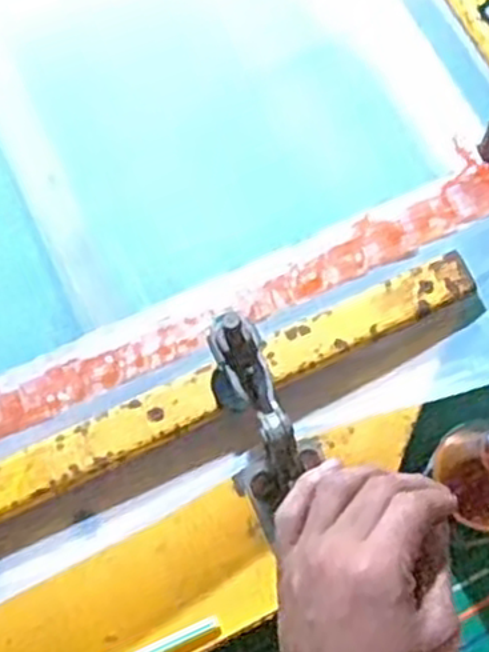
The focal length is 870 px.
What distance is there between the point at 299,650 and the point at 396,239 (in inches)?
10.68

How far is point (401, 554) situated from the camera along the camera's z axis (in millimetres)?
382

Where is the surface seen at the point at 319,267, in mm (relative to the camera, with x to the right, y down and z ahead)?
(49, -38, 561)

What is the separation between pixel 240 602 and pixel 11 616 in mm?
130

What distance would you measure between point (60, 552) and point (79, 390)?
9.4cm

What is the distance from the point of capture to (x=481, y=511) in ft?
1.59

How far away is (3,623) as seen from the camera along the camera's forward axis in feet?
1.72

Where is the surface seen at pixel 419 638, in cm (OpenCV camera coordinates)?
(7.7, 13.6, 38.1)

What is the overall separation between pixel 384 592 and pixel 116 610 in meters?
0.21

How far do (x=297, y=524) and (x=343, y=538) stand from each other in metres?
0.03

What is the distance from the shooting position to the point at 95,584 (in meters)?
0.53

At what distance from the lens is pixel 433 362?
54.5 cm

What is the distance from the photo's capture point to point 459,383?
0.53 metres

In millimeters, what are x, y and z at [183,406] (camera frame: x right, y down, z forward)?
(-34, 47, 524)

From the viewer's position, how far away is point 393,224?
571 millimetres

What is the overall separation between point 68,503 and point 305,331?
6.63 inches

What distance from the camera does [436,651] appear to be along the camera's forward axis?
38.6 centimetres

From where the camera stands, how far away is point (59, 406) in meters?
0.54
